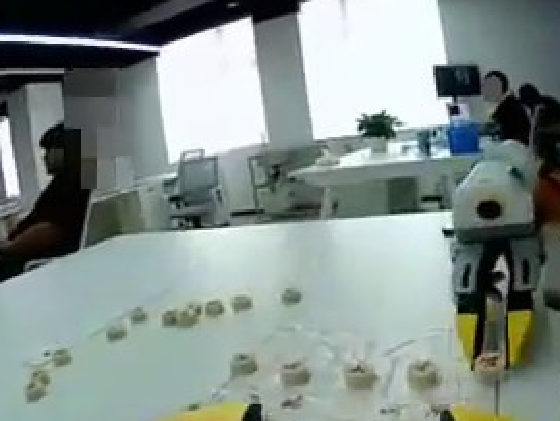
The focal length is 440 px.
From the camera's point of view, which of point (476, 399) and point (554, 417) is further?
point (476, 399)

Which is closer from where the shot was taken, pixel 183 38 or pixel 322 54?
pixel 322 54

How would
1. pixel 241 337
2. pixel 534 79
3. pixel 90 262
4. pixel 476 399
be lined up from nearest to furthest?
1. pixel 476 399
2. pixel 241 337
3. pixel 90 262
4. pixel 534 79

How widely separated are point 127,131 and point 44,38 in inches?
87.05

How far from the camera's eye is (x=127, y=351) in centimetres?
50.3

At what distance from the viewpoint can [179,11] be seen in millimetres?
4730

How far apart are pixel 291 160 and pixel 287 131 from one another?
545 mm

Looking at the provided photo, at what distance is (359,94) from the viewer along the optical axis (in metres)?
4.80

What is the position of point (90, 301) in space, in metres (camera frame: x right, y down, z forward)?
(-0.342, 0.159, 0.721)

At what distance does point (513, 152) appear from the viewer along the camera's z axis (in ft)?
1.17

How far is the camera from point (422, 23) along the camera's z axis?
4.39 meters

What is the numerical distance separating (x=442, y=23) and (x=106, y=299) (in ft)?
15.48

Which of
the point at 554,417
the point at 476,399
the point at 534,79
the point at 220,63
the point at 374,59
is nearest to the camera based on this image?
the point at 554,417

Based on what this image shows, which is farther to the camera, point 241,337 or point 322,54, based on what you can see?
point 322,54

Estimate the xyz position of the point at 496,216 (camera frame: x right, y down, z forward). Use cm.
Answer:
(19.1, 0.6, 35.6)

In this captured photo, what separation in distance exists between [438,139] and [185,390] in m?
2.48

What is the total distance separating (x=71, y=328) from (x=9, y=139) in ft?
20.64

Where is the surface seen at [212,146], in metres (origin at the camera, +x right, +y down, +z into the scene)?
(-0.892, -0.835, 5.683)

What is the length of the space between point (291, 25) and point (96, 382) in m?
5.20

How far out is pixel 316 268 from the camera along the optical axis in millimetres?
708

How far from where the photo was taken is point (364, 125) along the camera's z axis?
3351 millimetres

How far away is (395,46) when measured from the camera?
14.933 feet

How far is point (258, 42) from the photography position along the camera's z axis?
17.144 ft
